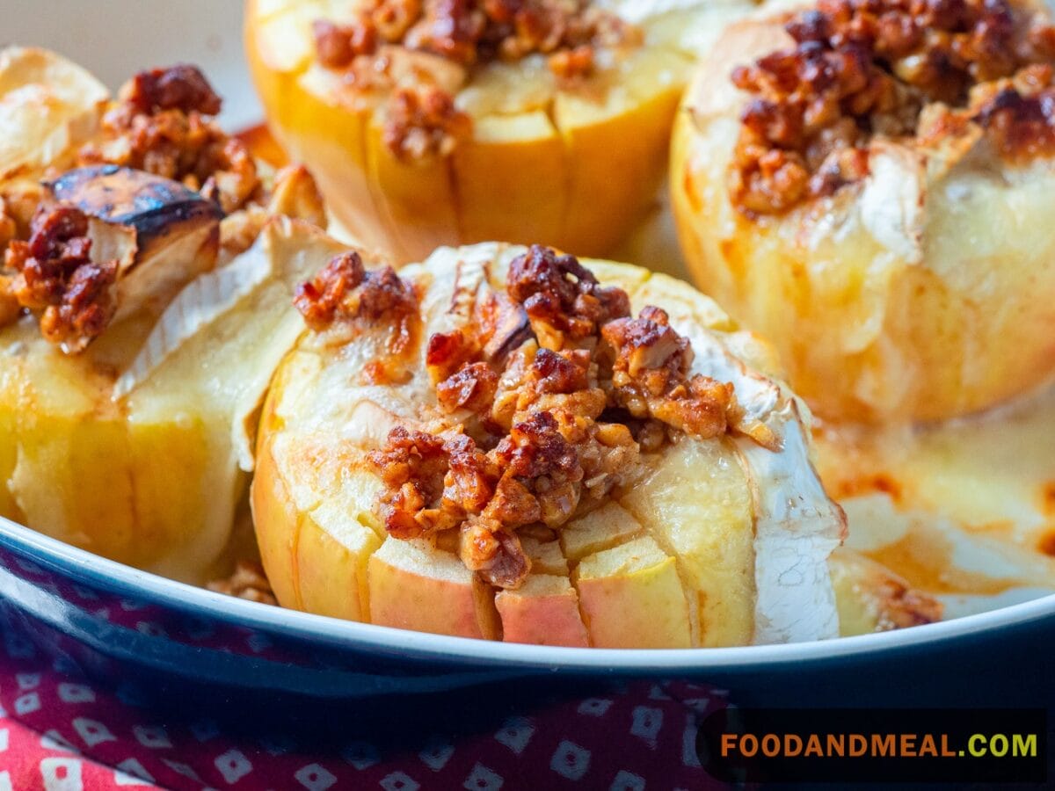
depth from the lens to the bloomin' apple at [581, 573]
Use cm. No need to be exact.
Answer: 26 centimeters
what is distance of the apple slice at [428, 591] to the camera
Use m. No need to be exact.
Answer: 0.26 meters
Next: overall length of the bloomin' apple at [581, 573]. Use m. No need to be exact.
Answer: 0.08 meters
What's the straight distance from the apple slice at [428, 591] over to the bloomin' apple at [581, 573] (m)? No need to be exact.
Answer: 0.02 meters
